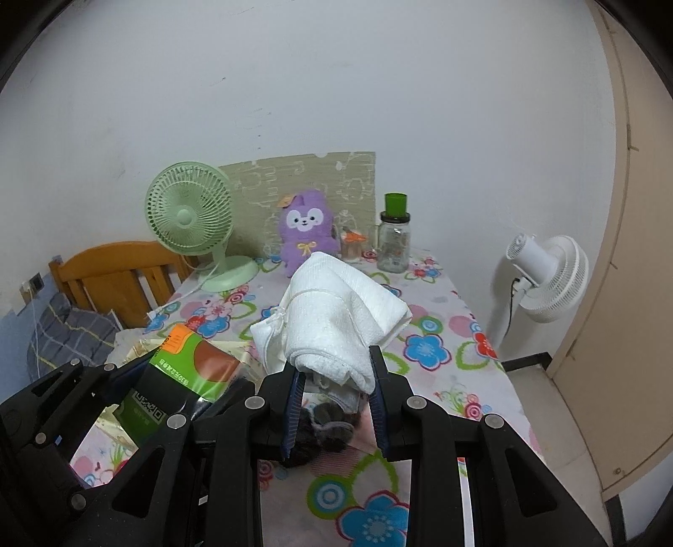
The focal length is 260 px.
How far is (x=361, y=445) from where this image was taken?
27.5 centimetres

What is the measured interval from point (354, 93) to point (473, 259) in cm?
62.8

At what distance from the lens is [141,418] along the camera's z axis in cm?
8.9

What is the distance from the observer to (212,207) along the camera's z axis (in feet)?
1.552

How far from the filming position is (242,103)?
0.523 m

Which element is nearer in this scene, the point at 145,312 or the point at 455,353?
the point at 455,353

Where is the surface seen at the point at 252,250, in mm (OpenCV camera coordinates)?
(-251, -114, 757)

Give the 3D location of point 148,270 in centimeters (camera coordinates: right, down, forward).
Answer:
(-65.4, -6.2, 74.1)

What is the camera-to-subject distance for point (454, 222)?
70.9 cm

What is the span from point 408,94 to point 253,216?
55.3 cm

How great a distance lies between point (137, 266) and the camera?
725mm

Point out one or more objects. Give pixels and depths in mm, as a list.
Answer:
- green lid [396, 205]: 555 mm
- white floor fan [547, 277]: 572 mm
- green desk fan [192, 219]: 462 mm
- wooden chair [114, 277]: 740 mm

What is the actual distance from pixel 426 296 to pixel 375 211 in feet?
0.970

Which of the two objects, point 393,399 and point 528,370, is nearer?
point 393,399

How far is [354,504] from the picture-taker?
21.1cm

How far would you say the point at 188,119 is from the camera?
52.5cm

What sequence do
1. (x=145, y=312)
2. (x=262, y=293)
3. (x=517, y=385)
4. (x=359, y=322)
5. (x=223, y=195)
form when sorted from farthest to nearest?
(x=517, y=385), (x=145, y=312), (x=262, y=293), (x=223, y=195), (x=359, y=322)

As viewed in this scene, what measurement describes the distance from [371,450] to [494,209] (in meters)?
0.761
